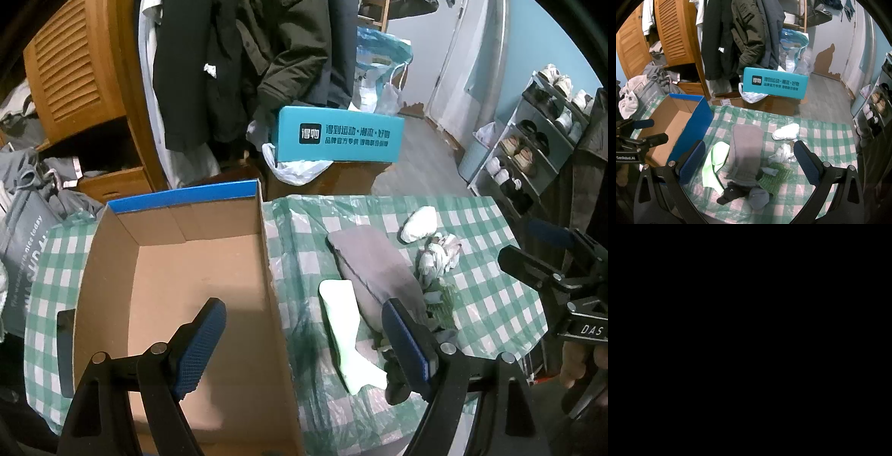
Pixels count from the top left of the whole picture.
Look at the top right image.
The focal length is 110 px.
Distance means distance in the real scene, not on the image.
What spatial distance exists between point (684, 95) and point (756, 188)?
1.290ft

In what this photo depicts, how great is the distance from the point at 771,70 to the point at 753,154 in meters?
0.402

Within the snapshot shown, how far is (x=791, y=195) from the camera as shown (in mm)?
218

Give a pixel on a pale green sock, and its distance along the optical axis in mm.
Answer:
(713, 165), 264 mm

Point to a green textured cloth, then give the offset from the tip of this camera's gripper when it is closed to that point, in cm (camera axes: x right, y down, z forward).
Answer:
(774, 179), offset (6.9, 15.2, 11.6)

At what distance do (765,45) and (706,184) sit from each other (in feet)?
1.946

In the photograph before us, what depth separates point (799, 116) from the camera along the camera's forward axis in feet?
2.805

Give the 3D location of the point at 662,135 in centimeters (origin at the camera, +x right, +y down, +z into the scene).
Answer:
(-14.1, 3.8, 12.6)

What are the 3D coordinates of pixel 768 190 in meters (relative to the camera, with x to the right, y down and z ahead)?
(0.048, 0.202, 0.214)

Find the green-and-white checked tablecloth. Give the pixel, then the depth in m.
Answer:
(831, 138), 0.314 m

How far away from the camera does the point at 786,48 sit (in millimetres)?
446

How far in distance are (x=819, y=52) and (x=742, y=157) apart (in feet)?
5.338

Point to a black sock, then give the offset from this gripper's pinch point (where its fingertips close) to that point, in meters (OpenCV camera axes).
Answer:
(731, 194), offset (-0.048, 0.170, 0.075)

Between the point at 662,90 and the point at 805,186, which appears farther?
the point at 662,90

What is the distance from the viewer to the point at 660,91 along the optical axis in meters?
0.570

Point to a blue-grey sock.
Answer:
(759, 198)

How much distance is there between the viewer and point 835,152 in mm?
278

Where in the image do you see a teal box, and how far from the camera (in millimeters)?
(774, 82), 522 millimeters

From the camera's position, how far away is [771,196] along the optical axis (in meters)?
0.222

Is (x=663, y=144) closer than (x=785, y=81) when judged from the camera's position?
Yes

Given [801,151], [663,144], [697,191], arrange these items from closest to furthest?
[801,151], [697,191], [663,144]

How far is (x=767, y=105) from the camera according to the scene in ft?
2.104

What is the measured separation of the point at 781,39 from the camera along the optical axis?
0.448m
